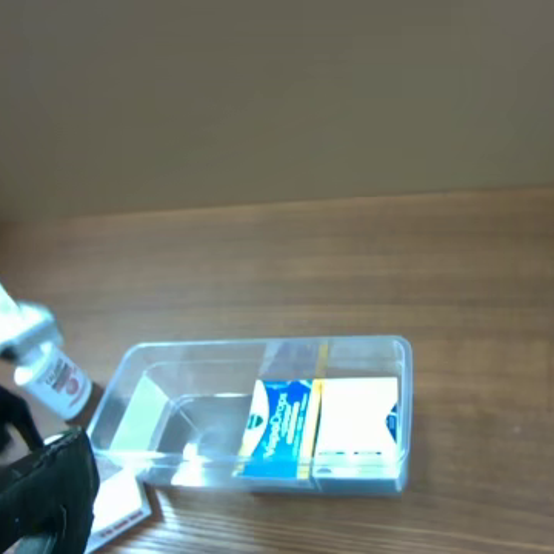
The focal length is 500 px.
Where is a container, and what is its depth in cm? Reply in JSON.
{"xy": [200, 397], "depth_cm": 60.9}
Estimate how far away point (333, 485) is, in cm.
47.7
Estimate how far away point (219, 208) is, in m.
0.892
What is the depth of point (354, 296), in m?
0.679
